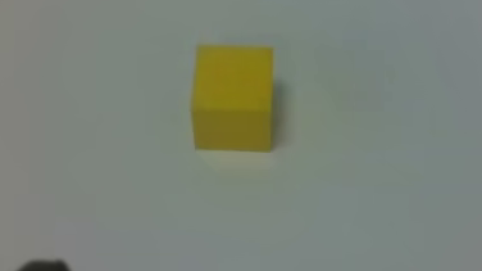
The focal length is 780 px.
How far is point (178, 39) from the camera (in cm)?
45.3
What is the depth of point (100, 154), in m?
0.404
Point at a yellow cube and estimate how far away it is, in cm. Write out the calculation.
Location: (232, 75)
Endpoints: (230, 149), (233, 46)
Size in the image = √((233 - 230)² + (149 - 46)²) = 103 px
Physical size ≈ 5.3 cm
Depth = focal length × physical size / size in the image = 780 × 5.3 / 103 = 40.1 cm
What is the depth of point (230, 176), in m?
0.397
